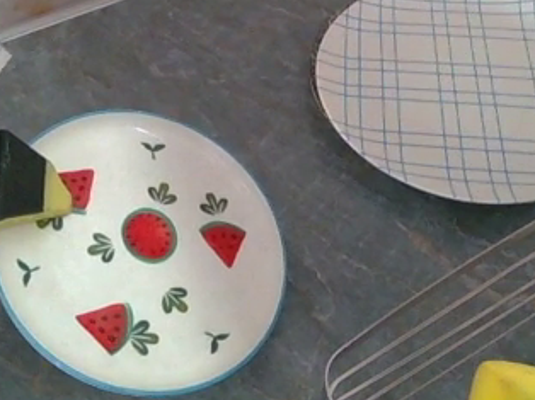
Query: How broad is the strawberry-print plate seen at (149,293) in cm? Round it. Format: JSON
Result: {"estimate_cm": 16}
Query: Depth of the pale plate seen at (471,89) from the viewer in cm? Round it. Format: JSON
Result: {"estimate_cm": 57}
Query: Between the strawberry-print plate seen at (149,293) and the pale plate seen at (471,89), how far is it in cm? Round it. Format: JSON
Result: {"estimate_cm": 33}
